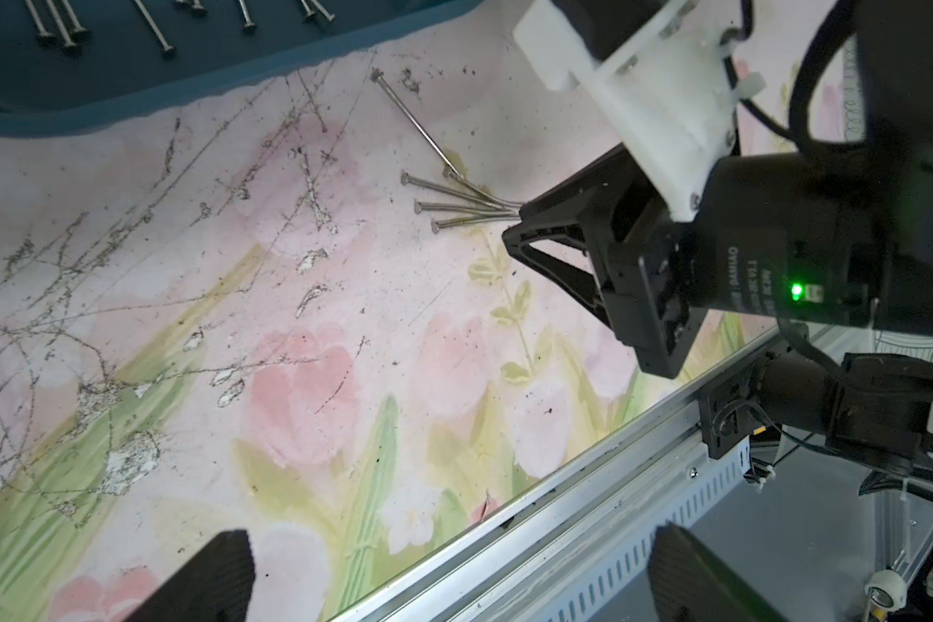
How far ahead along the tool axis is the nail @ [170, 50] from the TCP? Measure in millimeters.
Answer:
158
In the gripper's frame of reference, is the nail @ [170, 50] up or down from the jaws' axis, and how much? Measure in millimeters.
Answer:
up by 90
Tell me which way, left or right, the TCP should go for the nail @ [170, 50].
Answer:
left
